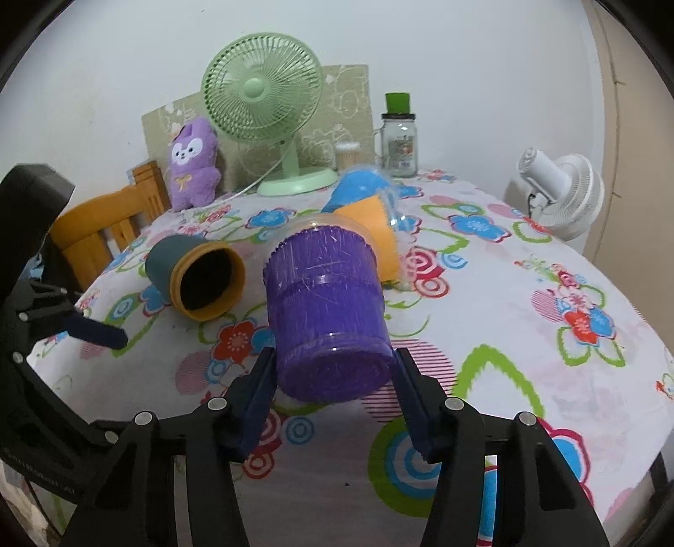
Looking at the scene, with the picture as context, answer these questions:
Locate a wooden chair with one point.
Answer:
[105,219]

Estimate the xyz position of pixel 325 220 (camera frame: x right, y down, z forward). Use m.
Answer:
(-0.005, -0.037, 0.139)

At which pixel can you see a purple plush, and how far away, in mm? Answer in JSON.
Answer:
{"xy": [194, 161], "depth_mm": 468}

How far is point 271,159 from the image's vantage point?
22.77 inches

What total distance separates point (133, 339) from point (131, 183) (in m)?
0.638

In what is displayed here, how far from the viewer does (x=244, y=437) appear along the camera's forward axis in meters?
0.066

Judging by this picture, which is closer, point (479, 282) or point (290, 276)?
point (290, 276)

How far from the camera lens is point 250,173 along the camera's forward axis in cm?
59.3

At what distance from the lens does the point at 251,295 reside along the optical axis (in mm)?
218

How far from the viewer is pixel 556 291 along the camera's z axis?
6.84 inches

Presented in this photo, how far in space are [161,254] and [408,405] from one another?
22.7 cm

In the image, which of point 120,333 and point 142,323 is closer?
point 120,333

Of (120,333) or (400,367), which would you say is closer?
(400,367)

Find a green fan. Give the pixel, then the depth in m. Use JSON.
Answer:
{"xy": [266, 109], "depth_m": 0.340}

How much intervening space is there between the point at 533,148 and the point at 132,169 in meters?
1.072

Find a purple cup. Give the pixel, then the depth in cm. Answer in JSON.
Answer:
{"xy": [326, 312], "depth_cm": 10.3}

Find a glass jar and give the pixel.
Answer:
[398, 139]

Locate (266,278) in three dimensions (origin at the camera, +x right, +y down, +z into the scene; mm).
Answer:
(-36, -5, 134)

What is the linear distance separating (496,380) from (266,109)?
1.500 feet

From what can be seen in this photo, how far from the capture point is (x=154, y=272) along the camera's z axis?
195 millimetres

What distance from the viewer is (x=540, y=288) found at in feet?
0.593

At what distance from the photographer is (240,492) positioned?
89 mm

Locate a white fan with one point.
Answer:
(555,189)
